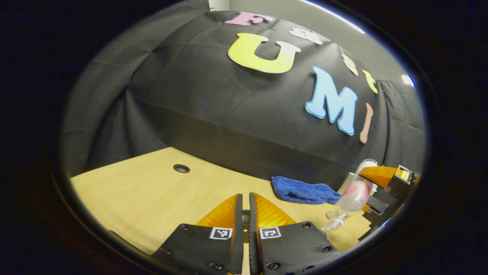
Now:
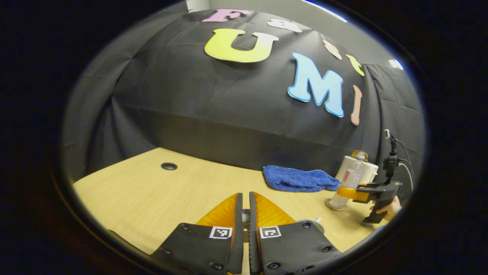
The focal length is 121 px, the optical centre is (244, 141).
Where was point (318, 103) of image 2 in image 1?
[331, 120]
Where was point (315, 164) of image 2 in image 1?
[321, 179]
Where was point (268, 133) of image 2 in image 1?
[282, 145]
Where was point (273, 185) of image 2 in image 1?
[282, 196]
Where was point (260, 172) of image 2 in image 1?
[268, 182]
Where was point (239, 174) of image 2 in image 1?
[249, 182]
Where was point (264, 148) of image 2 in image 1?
[276, 159]
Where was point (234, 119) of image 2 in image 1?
[251, 129]
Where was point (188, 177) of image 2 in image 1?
[200, 182]
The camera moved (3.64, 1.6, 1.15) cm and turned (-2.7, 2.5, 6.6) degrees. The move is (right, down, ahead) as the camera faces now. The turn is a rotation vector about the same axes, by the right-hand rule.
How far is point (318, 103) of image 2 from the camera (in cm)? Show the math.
Match in image 1: (331, 120)
Lens distortion: too large to triangulate
Depth by eye ≈ 46.8 cm
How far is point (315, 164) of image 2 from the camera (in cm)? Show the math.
Match in image 1: (321, 179)
Lens distortion: too large to triangulate
Depth by eye ≈ 52.9 cm
